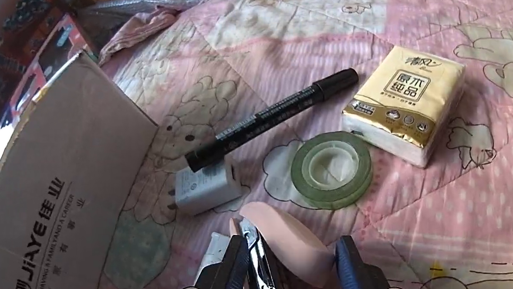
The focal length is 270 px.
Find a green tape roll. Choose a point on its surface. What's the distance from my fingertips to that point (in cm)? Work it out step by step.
Where the fingertips would meet: pixel (289, 247), depth: about 12.9 cm
Green tape roll: pixel (331, 168), depth: about 15.7 cm
Forward = object depth - fingertip depth = 15.7 - 12.9 = 2.8 cm
Right of the fingertips: about 2.4 cm
Down from the fingertips: about -3.9 cm
Straight-line distance = sqrt(forward^2 + right^2 + down^2) = sqrt(2.8^2 + 2.4^2 + (-3.9)^2) = 5.4 cm
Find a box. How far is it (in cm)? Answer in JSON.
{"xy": [62, 180], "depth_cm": 15.9}
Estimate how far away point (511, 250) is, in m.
0.097
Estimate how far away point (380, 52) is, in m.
0.196
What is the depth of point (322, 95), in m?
0.180
